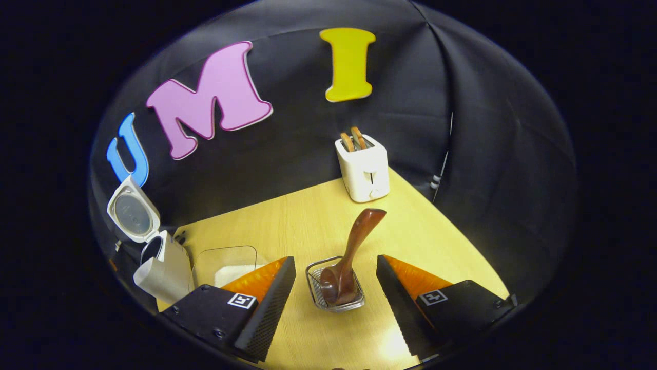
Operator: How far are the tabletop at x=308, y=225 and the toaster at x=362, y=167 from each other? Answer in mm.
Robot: 240 mm.
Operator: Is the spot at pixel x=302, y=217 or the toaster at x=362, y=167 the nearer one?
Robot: The toaster at x=362, y=167.
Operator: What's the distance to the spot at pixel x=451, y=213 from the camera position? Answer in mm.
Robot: 550 mm.
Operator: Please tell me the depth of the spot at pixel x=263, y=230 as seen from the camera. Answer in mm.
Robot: 489 mm.
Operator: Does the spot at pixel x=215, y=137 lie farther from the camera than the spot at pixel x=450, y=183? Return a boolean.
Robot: False
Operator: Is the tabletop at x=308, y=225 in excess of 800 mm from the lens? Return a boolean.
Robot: False
